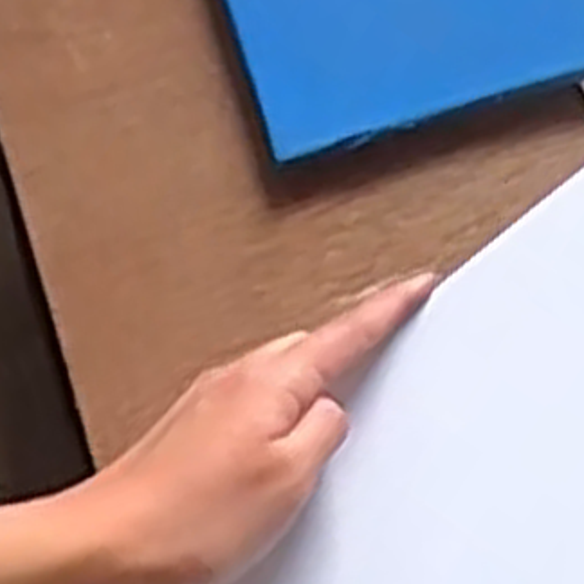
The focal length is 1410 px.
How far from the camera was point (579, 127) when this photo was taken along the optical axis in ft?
1.82

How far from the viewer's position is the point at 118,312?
531 mm

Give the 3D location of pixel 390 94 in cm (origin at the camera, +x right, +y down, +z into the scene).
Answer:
(3.9, -7.8, 55.2)

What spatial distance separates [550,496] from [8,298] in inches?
9.69

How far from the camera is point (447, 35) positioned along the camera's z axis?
0.56 meters

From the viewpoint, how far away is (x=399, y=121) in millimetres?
550

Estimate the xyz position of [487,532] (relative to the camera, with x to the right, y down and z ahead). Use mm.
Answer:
(64, 79, 474)

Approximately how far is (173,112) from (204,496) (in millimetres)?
205

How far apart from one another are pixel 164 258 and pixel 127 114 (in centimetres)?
6.7

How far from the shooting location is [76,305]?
21.00 inches

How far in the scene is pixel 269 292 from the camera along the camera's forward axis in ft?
1.75

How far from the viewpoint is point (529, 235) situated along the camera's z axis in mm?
495

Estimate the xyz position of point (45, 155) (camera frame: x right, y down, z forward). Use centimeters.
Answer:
(-9.8, -5.4, 56.1)

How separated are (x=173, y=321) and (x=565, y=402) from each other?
0.15 metres

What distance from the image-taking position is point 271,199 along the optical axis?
21.55 inches

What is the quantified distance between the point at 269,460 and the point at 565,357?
12.7 centimetres

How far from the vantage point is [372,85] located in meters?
0.55

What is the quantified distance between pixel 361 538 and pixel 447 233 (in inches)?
5.19
